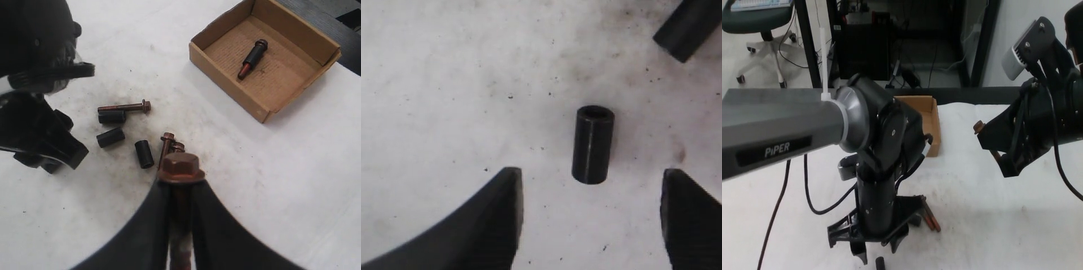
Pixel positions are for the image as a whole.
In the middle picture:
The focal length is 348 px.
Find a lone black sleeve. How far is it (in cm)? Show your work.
Position in the image: (593, 144)
Edges: (589, 184), (596, 105)
Span in the image = sqrt((596 - 589)**2 + (184 - 105)**2) = 79 px
Real span ~ 3.8 cm
Distance = focal length * real span / span in the image = 348 * 3.8 / 79 = 16.7 cm
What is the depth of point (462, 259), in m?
0.064
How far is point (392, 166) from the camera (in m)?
0.184
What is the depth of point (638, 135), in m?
0.174
